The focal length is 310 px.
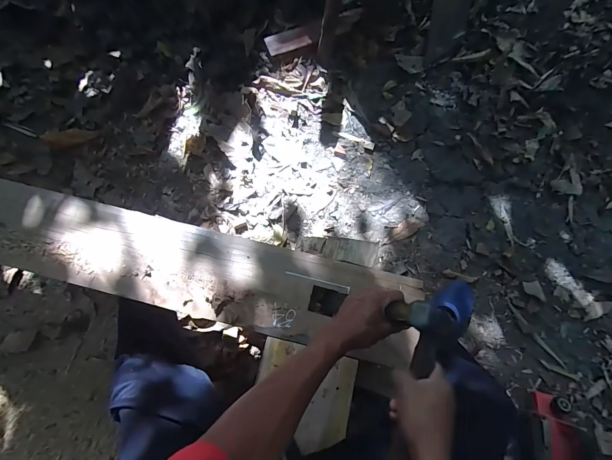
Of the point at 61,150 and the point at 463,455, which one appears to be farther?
the point at 61,150

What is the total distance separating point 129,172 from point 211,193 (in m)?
0.304

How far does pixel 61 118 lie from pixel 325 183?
1.046 meters

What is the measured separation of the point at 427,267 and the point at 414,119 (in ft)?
1.902

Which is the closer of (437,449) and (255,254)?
(437,449)

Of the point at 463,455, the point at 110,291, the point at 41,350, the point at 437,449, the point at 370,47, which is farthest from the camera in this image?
the point at 370,47

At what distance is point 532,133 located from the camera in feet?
3.961

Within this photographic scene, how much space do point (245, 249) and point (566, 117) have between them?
1.356 metres

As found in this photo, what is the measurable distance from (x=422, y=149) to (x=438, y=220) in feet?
0.945

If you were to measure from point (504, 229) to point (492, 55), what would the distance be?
2.419 feet

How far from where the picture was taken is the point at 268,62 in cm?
126.9

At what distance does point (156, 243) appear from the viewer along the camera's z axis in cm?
63.9

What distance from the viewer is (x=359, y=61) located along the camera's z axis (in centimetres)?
127.9

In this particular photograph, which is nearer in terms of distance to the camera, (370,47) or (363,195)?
(363,195)

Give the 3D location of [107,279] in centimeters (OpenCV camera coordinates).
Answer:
(-38.9, 9.6, 61.6)

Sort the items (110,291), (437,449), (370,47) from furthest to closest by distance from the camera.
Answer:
(370,47) → (110,291) → (437,449)

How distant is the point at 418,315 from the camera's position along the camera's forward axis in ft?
1.352

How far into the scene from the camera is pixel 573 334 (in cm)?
97.0

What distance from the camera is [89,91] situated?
1.184 m

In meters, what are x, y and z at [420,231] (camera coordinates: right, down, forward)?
(0.394, 0.005, 1.082)

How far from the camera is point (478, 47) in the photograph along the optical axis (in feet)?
4.227

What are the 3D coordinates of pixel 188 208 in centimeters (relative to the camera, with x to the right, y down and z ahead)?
(-40.4, -7.3, 107.6)

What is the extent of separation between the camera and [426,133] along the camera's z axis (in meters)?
1.208
